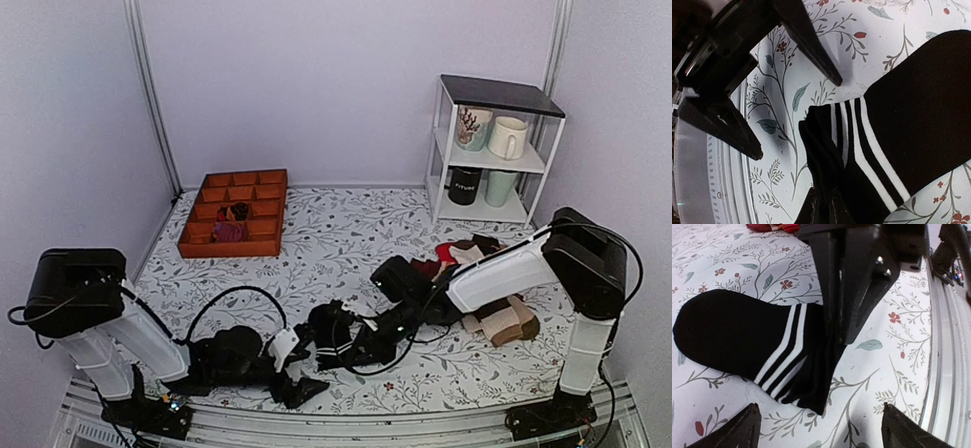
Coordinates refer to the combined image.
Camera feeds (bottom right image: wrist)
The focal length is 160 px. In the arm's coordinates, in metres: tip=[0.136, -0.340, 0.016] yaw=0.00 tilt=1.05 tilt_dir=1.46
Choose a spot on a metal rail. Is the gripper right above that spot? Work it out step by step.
Metal rail: at (943, 341)
Spot straight below the gripper: (817, 415)
Gap right in the image ≈ 0.170 m
Gap up in the image ≈ 0.078 m
Image right, in the arm's axes = (cos(yaw), sin(yaw)) = (cos(0.00), sin(0.00)) = (1.000, 0.000)
Image up, in the arm's axes = (-sin(yaw), cos(yaw)) = (0.000, 1.000)
Move = gap right · image right + gap up · image up = 0.170 · (1.000, 0.000) + 0.078 · (0.000, 1.000) = (0.170, 0.078) m
Goal = tip + move = (0.136, -0.340) + (0.170, 0.078) = (0.306, -0.262) m
Length of the move = √(0.170² + 0.078²) = 0.187 m
Lined up (within 0.02 m)? 0.187 ≥ 0.02, so no
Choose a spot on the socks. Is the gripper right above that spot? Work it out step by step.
Socks: at (732, 331)
Spot straight below the gripper: (817, 415)
Gap right in the image ≈ -0.075 m
Gap up in the image ≈ 0.060 m
Image right, in the arm's axes = (cos(yaw), sin(yaw)) = (cos(0.00), sin(0.00)) = (1.000, 0.000)
Image up, in the arm's axes = (-sin(yaw), cos(yaw)) = (0.000, 1.000)
Move = gap right · image right + gap up · image up = -0.075 · (1.000, 0.000) + 0.060 · (0.000, 1.000) = (-0.075, 0.060) m
Goal = tip + move = (0.136, -0.340) + (-0.075, 0.060) = (0.061, -0.280) m
Length of the move = √((-0.075)² + 0.060²) = 0.096 m
Lined up (within 0.02 m)? 0.096 ≥ 0.02, so no
